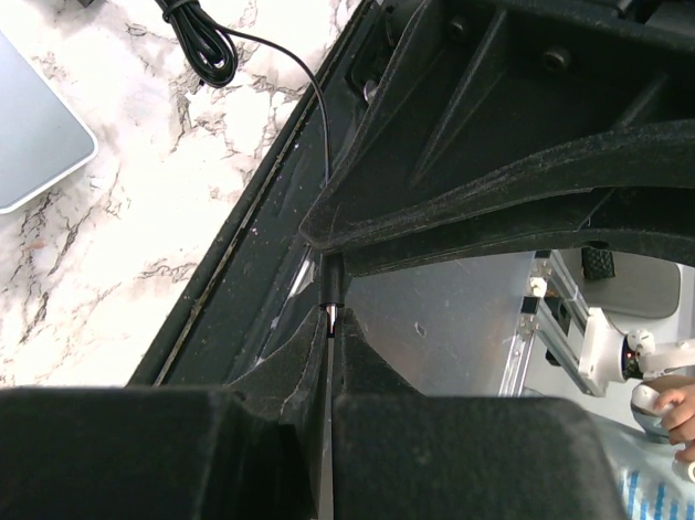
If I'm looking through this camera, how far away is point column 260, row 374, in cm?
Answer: It's about 8.7 cm away.
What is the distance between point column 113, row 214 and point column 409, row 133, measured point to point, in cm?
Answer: Looks like 23.1 cm.
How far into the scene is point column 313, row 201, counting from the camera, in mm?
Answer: Maybe 401 mm.
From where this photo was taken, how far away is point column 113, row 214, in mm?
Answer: Approximately 279 mm.
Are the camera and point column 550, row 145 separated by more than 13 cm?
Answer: No.
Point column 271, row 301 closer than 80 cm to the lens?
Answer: Yes.
